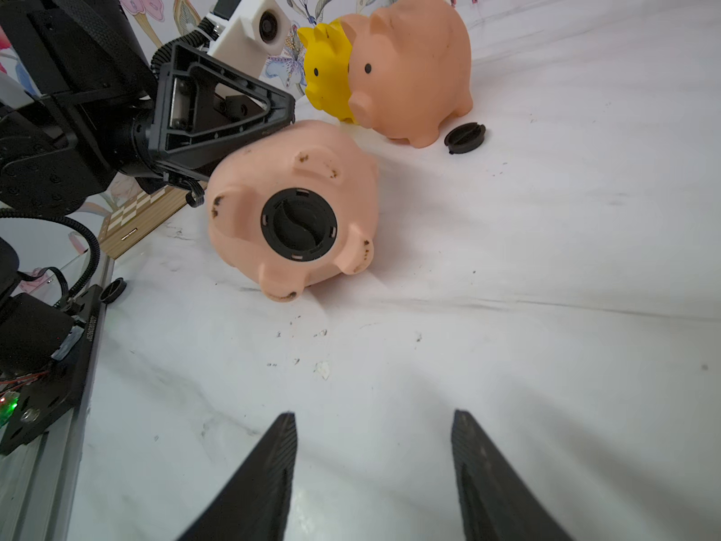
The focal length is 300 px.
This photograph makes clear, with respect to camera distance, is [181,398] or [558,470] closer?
[558,470]

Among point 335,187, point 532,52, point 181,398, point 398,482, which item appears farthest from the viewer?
point 532,52

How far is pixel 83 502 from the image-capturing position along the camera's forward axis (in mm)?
209

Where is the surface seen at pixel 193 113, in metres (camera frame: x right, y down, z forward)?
(-0.101, -0.088, 0.183)

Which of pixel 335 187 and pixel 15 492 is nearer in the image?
pixel 335 187

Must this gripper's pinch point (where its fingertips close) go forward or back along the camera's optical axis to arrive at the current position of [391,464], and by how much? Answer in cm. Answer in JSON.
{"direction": "forward", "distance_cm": 4.2}

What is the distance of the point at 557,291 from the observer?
0.149m

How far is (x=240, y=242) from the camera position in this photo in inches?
6.86

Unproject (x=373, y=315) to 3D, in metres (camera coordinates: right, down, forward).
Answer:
(0.008, 0.026, 0.192)

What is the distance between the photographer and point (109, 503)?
0.199m

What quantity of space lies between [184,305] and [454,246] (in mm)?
260

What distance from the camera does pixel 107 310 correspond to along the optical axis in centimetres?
37.4

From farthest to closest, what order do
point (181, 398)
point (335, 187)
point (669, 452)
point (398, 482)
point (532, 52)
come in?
point (532, 52)
point (181, 398)
point (335, 187)
point (398, 482)
point (669, 452)

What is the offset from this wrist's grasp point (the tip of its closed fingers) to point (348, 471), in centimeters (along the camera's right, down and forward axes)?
(-1.0, 4.0, 4.8)

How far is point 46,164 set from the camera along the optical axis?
0.214 meters

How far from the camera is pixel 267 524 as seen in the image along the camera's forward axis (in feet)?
0.261

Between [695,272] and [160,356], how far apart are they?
0.355m

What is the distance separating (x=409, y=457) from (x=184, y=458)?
0.469 feet

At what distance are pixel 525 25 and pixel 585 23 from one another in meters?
0.076

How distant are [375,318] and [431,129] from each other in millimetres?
179

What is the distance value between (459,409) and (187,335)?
23.7 cm

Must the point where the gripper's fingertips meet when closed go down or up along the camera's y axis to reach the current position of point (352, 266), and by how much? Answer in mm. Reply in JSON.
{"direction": "up", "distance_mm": 50}

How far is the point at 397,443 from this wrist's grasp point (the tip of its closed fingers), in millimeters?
55

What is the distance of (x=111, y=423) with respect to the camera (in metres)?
0.245

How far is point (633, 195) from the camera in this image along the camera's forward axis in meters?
0.161

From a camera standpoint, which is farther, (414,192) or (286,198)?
(414,192)

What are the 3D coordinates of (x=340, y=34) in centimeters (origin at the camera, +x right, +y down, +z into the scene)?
(-2.1, -23.7, 31.9)
